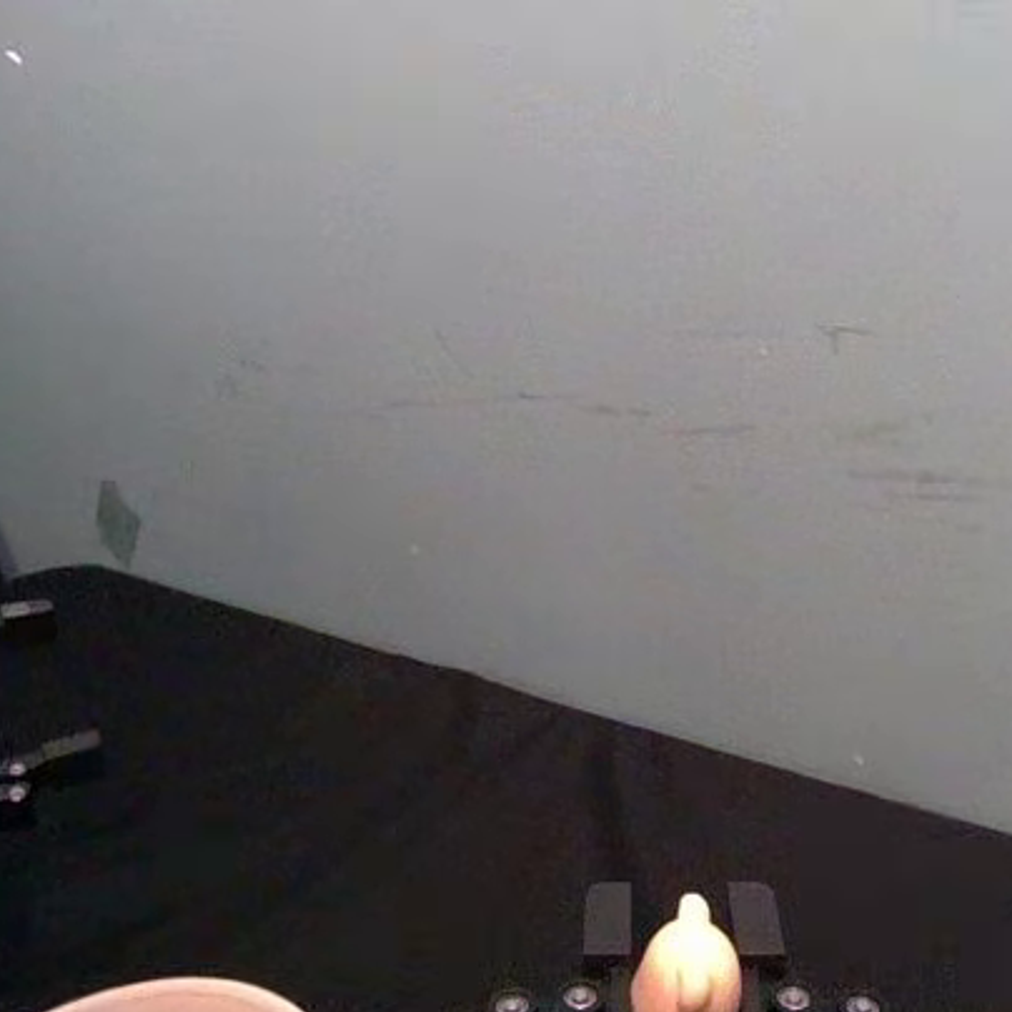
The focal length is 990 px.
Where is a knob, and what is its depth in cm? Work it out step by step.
Position in the image: (690, 968)
Edges: (632, 1002), (737, 1004)
Size in the image = √((737 - 632)² + (1004 - 1002)²) = 105 px
Real size ≈ 1.5 cm
Distance = focal length × real size / size in the image = 990 × 1.5 / 105 = 14.1 cm
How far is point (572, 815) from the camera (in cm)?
47.0
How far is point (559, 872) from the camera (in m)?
0.43
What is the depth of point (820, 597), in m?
0.46
